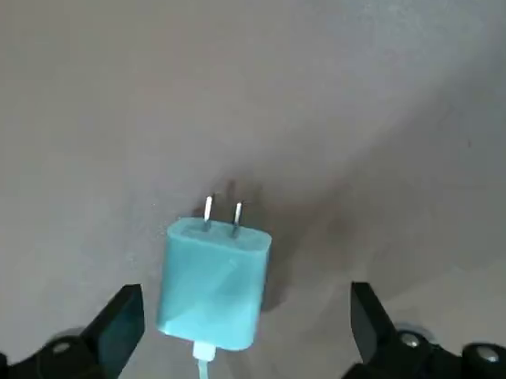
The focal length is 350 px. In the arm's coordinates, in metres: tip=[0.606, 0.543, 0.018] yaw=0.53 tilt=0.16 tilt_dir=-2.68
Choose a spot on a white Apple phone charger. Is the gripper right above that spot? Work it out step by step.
White Apple phone charger: at (215, 283)
Going straight down, the gripper lands at: (249, 285)
Offset right in the image: about -0.009 m
Offset up in the image: about 0.009 m
Image right, in the arm's axes = (cos(yaw), sin(yaw)) = (cos(0.53), sin(0.53)) = (0.863, 0.506)
Image up, in the arm's axes = (-sin(yaw), cos(yaw)) = (-0.506, 0.863)
Move = offset right * image right + offset up * image up = -0.009 * (0.863, 0.506) + 0.009 * (-0.506, 0.863) = (-0.012, 0.003) m
Target = tip + move = (0.606, 0.543) + (-0.012, 0.003) = (0.594, 0.546) m
Distance to move = sqrt((-0.012)^2 + 0.003^2) = 0.012 m
Lined up (within 0.02 m)? 0.012 < 0.02, so yes
